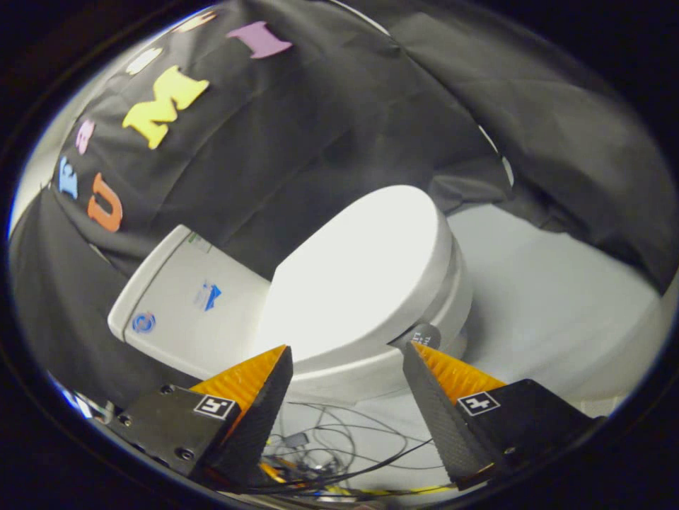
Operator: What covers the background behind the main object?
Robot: Black fabric.
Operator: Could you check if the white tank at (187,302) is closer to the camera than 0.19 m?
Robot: No.
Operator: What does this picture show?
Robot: A white toilet with its lid closed stands in front of black fabric with colorful letters on it, seen between two orange and black gripper fingers, with tangled cables below.
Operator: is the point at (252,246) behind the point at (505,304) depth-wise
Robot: Yes.
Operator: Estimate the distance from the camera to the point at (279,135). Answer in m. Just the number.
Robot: 0.776
